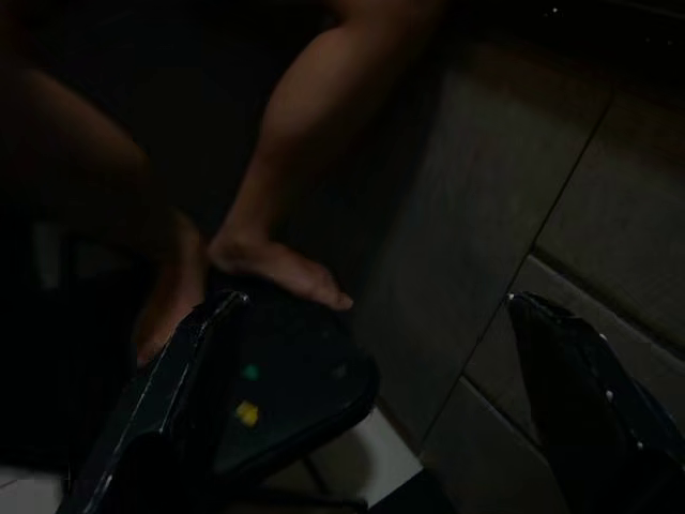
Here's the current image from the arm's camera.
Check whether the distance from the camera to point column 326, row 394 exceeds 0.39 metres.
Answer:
Yes
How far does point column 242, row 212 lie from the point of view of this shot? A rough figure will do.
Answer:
58 centimetres
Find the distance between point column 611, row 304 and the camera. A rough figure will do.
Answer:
43 centimetres
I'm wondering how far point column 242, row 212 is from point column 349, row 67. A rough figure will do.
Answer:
24 centimetres
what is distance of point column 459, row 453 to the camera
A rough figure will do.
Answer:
71 centimetres
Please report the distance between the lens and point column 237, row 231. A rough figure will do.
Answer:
59 centimetres
